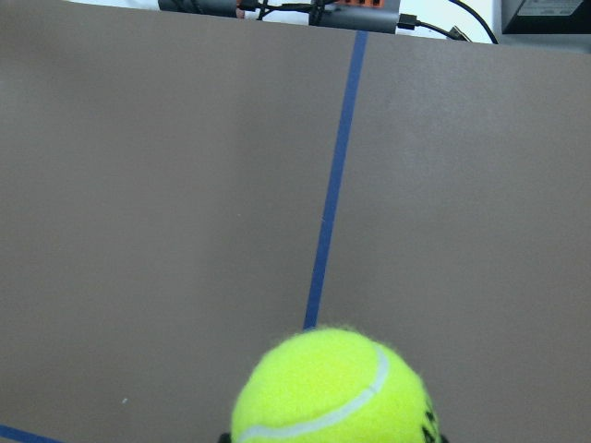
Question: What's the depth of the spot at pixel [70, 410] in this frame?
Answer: 37.1 cm

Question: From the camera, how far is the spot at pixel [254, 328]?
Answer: 35.6 cm

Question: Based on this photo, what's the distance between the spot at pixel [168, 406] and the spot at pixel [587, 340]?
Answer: 33.7 cm

